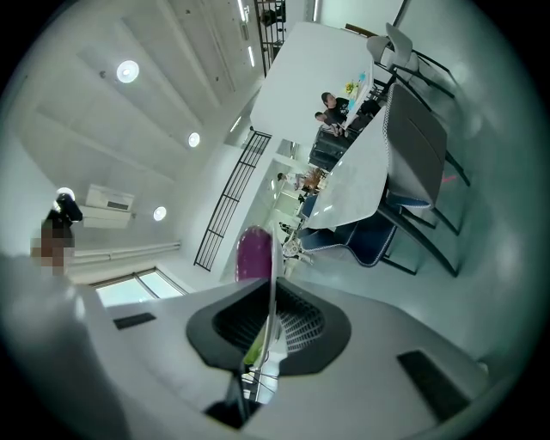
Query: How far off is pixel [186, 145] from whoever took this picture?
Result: That's 479.5 centimetres.
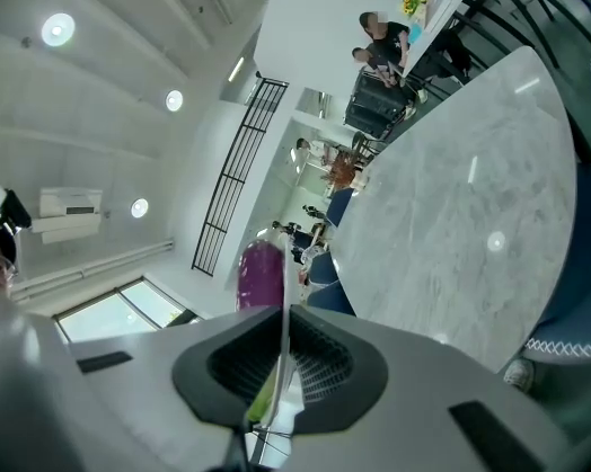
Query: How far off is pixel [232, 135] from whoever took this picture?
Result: That's 429.6 centimetres.
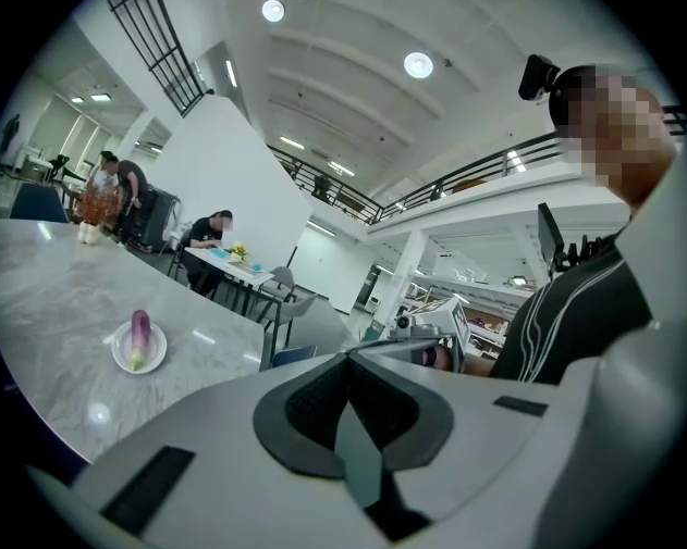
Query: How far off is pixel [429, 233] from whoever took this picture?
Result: That's 267.7 centimetres.
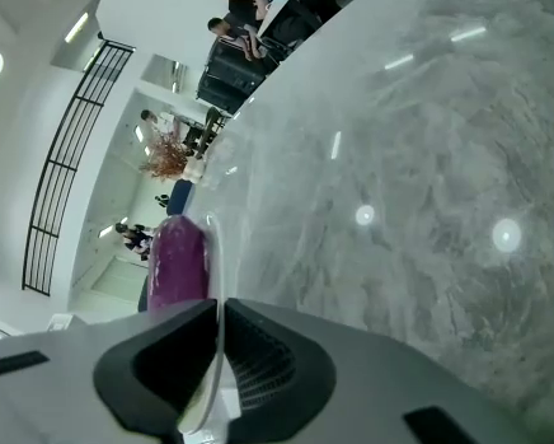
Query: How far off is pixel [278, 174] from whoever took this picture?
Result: That's 23.3 centimetres.
